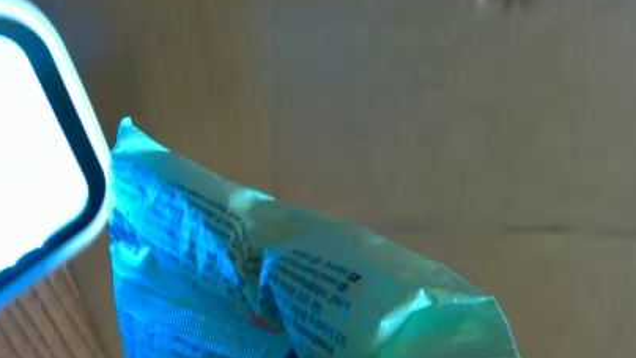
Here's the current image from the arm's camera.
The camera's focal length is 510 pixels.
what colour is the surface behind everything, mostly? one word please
brown
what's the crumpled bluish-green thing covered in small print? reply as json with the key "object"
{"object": "plastic packet"}
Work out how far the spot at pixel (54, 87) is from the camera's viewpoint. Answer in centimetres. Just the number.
16
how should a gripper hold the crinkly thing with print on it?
gently, pinching a loose fold
